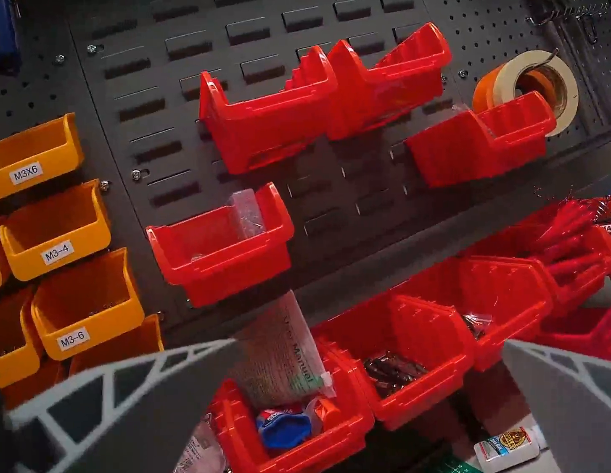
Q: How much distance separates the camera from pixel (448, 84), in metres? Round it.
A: 0.56 metres
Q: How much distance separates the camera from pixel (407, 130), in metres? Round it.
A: 0.54 metres
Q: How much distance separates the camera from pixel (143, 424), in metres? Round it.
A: 0.08 metres
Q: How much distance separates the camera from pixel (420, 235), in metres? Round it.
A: 0.54 metres
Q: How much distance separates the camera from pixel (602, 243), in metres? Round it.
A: 0.39 metres
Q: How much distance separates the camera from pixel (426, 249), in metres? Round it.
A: 0.54 metres
